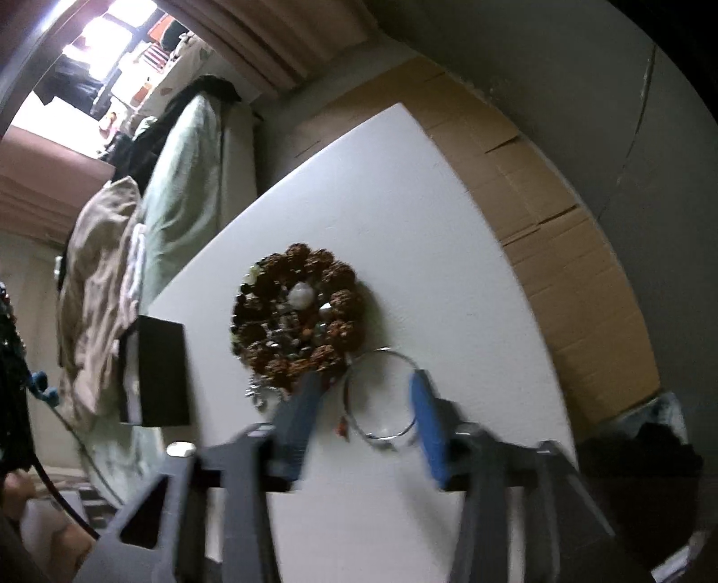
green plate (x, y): Can't see any green plate
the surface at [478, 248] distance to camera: 5.2 inches
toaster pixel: Not found
